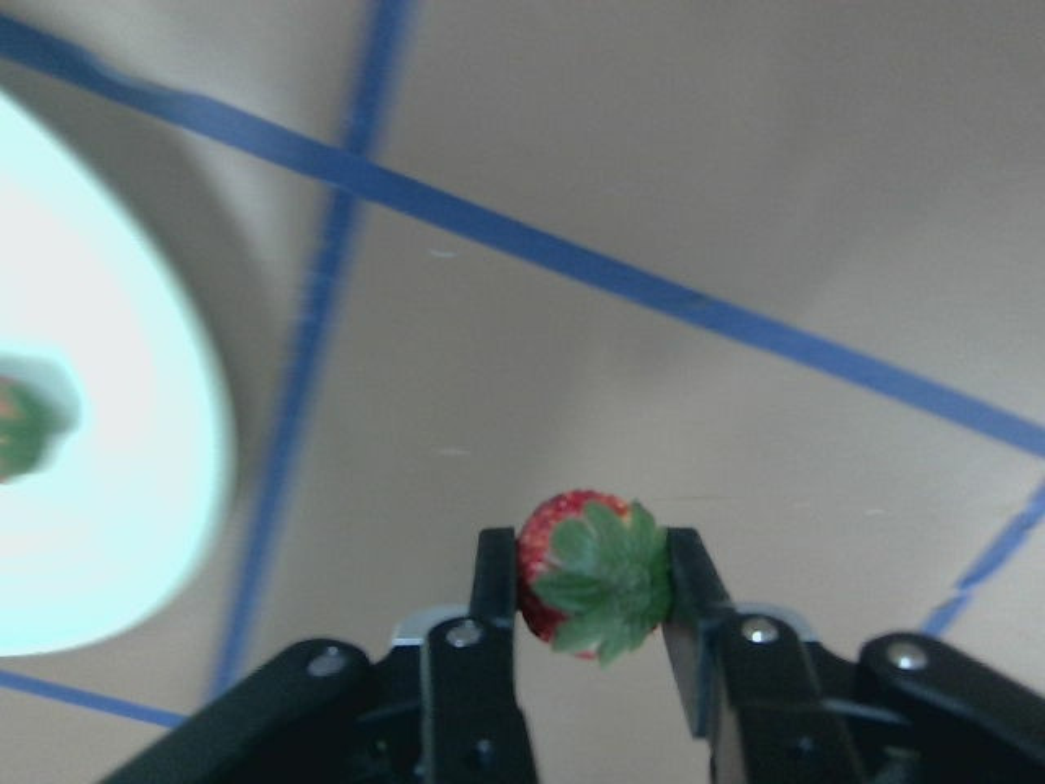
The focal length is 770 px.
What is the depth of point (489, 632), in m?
0.11
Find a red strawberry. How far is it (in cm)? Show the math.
Location: (590, 547)
Opposite edges: (590, 490), (596, 655)
Size in the image = sqrt((596 - 590)^2 + (655 - 490)^2) = 165 px
Real size ≈ 2.9 cm
Distance from the camera = focal length * real size / size in the image = 770 * 2.9 / 165 = 13.5 cm
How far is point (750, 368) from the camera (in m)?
0.24
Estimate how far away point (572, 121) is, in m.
0.20
